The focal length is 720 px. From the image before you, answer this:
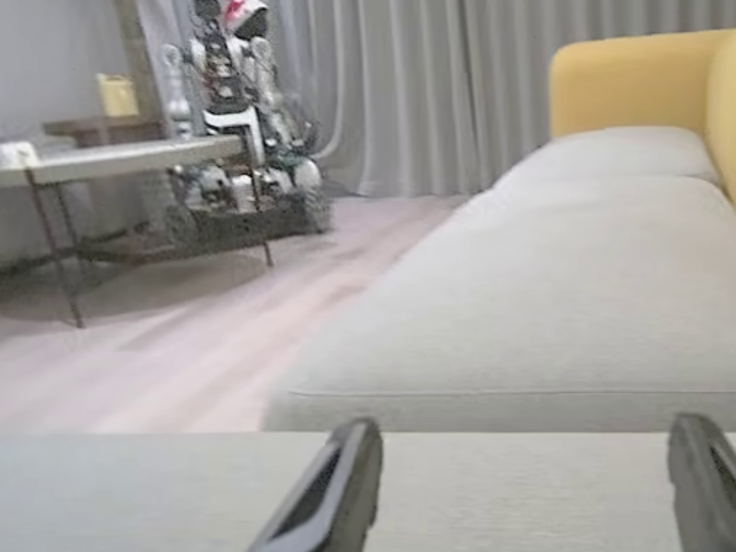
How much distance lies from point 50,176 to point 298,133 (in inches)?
62.12

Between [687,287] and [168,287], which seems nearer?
[687,287]

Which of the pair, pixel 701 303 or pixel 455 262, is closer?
pixel 701 303

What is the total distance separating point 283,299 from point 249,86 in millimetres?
1159

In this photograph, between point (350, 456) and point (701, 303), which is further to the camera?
point (701, 303)

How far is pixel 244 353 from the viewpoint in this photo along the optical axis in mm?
1883

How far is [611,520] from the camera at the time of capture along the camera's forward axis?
32.7cm

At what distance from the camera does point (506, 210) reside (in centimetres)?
126.5

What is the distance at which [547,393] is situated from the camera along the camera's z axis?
605 mm

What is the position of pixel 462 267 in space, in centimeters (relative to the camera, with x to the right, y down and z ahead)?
(11.9, -1.1, 91.7)

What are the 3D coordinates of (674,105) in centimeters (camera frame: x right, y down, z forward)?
(113.0, -64.2, 261.9)

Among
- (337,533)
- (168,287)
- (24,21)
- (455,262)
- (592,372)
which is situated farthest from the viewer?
(24,21)

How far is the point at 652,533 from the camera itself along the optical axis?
12.23 inches

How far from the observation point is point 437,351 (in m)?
0.687

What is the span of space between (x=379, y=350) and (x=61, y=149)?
2.727 m

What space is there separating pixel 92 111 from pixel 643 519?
3.685 meters

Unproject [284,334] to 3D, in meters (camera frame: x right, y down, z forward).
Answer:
(-0.214, 0.159, 1.983)

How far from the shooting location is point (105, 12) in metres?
3.820

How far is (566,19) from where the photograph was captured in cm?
358.9

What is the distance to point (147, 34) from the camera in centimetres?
371.9

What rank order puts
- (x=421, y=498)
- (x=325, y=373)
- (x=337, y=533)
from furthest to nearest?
(x=325, y=373) → (x=421, y=498) → (x=337, y=533)

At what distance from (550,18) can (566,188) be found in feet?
8.254

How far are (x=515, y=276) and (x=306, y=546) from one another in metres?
0.766
